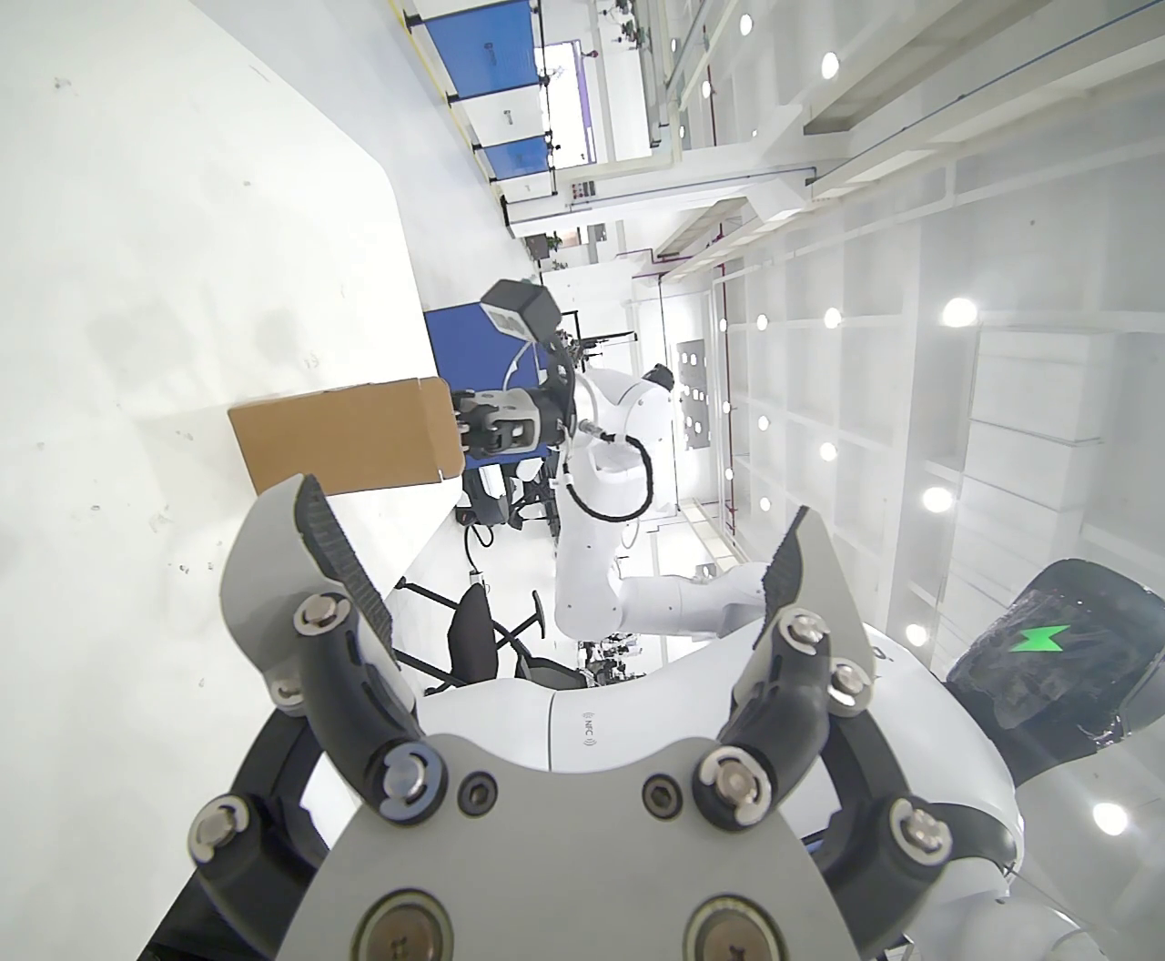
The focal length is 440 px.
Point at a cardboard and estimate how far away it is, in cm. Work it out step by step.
Position in the image: (369, 435)
Edges: (241, 452), (457, 427)
Apparent span = sqrt((457 - 241)**2 + (452 - 427)**2) = 217 px
Real span ~ 17.3 cm
Distance from the camera = focal length * real span / apparent span = 440 * 17.3 / 217 = 35.1 cm
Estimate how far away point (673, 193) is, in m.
5.340
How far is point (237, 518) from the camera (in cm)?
32.4
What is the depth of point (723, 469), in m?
7.170
